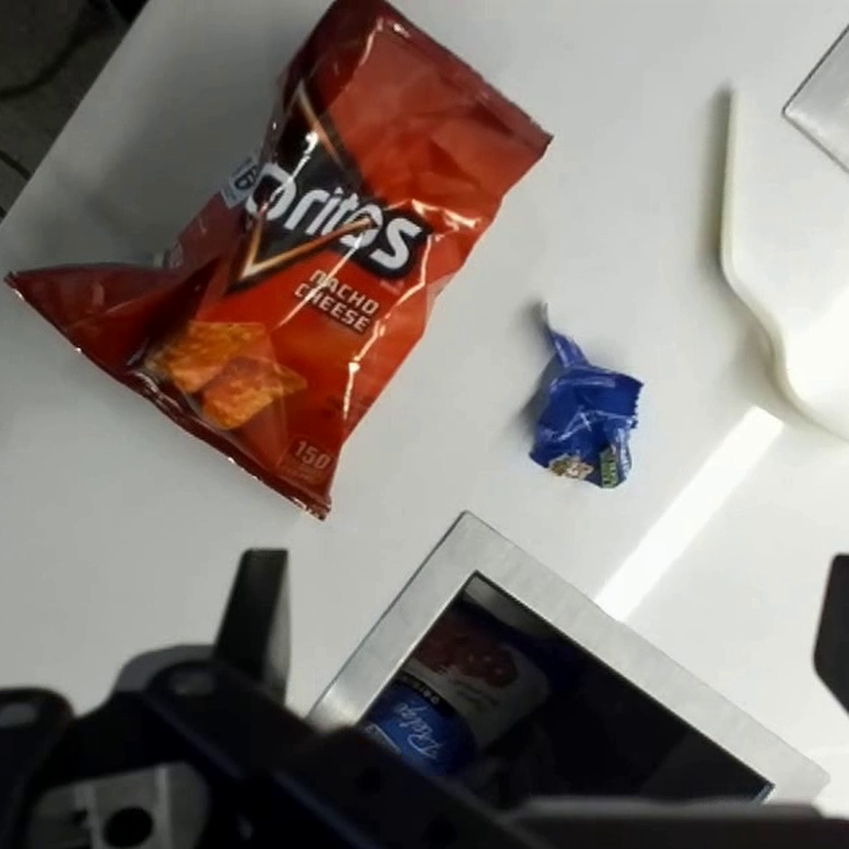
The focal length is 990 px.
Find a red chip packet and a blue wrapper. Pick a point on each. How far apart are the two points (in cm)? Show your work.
Red chip packet: pixel (259, 334), depth: about 31.3 cm
Blue wrapper: pixel (589, 415), depth: about 37.0 cm
Offset in the image plane: about 11.9 cm
Depth offset = 37.0 - 31.3 = 5.7 cm
Distance = sqrt(offset in the image plane^2 + depth offset^2) = sqrt(11.9^2 + 5.7^2) = 13.2 cm
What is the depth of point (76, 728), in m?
0.112
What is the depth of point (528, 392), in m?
0.374
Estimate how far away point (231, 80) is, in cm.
35.4
